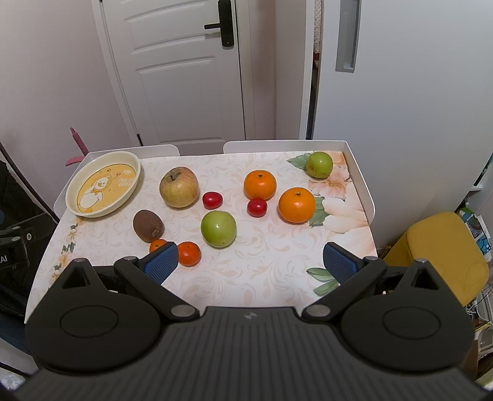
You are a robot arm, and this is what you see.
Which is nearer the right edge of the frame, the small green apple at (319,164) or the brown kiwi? The small green apple
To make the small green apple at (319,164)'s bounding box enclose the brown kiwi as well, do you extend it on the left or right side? Left
